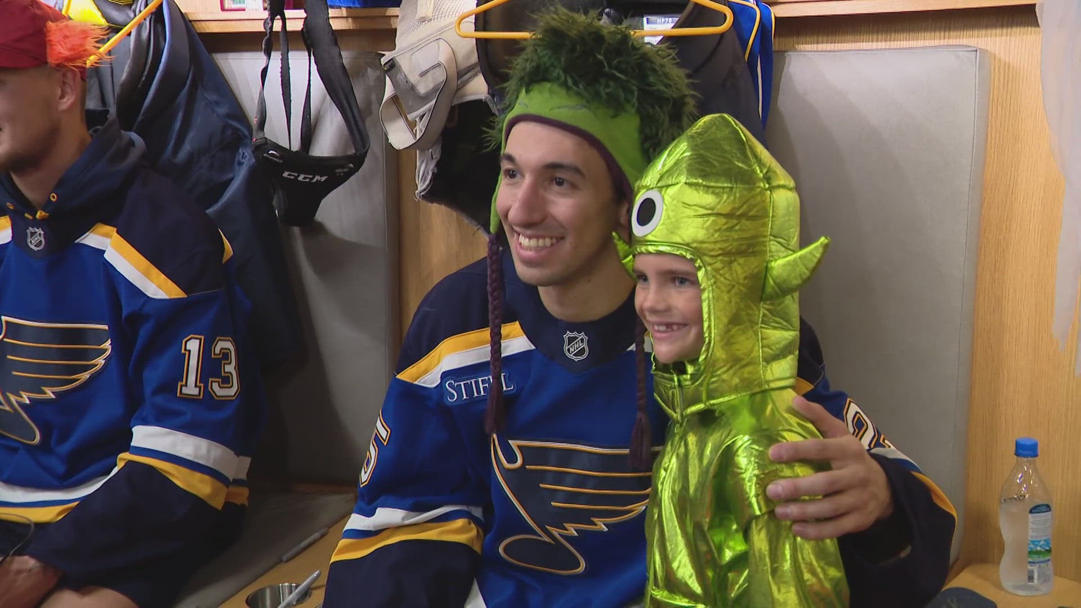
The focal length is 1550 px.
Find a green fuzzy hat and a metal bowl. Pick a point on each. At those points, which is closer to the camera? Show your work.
Green fuzzy hat: at (597, 92), depth ≈ 171.3 cm
Metal bowl: at (275, 595), depth ≈ 214.8 cm
Compare the depths: 171.3 < 214.8
Closer: green fuzzy hat
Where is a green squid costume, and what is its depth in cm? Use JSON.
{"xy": [731, 379], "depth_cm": 157.0}
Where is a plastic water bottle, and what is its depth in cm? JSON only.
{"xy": [1026, 524], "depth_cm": 207.6}
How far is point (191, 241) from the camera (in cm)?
217.3
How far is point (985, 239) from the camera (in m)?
2.083
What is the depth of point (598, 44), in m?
1.712
